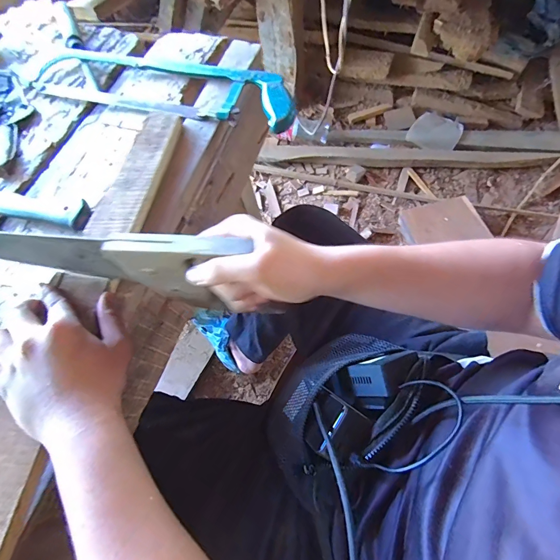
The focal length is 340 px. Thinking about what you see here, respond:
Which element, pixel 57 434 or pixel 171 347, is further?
pixel 171 347

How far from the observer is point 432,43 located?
3.933ft

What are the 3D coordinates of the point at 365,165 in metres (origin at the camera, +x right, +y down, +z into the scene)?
(0.328, -0.437, 1.313)

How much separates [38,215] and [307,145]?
1.13 meters

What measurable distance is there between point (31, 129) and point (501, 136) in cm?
145.9

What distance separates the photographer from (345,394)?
0.37 m

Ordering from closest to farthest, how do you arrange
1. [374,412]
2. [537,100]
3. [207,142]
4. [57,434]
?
[57,434] → [374,412] → [207,142] → [537,100]

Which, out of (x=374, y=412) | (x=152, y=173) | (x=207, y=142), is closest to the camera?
(x=374, y=412)

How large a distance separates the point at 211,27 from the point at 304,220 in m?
1.00

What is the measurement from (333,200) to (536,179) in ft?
2.46

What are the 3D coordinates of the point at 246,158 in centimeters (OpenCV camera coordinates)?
(-5.5, -20.3, 57.0)

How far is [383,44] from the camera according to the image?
1.41 m

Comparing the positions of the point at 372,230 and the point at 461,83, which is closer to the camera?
the point at 372,230

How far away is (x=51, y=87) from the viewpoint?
0.55 m

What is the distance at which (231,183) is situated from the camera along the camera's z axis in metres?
0.54

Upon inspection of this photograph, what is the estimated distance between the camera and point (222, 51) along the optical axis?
566mm

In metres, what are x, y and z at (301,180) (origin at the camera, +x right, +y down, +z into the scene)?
(0.081, -0.379, 1.307)

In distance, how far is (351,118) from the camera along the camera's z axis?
1425 mm

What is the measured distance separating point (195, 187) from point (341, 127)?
44.56 inches

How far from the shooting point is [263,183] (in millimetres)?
1332

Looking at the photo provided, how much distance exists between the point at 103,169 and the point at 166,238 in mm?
245

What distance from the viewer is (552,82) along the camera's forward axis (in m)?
1.30

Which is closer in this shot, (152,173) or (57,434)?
(57,434)
